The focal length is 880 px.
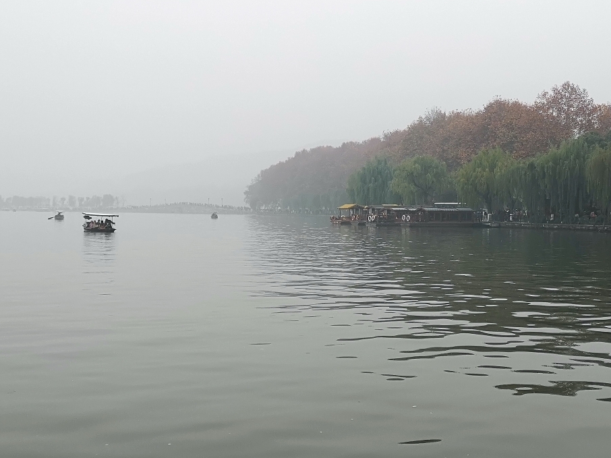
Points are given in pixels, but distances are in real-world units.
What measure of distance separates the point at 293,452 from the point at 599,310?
1294cm

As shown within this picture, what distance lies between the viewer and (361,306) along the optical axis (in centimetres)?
2122

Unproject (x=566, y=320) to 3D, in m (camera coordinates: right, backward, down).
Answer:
(5.44, -18.00, 1.91)

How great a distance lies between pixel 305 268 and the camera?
3507 cm

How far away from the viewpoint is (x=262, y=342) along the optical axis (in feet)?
51.5

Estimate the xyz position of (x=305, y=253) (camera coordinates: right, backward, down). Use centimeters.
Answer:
(6, -4567, 129)

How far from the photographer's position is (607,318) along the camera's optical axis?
18151 mm

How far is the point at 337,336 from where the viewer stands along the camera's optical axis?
53.3ft

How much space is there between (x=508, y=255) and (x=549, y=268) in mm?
8475

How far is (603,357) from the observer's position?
13575mm

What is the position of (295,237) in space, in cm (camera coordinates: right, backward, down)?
(-70, -6976, 63)

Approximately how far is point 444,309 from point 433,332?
152 inches

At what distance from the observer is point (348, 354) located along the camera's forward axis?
46.9ft

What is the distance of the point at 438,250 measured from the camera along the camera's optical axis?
46.6 meters

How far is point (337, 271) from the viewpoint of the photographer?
32.9 meters
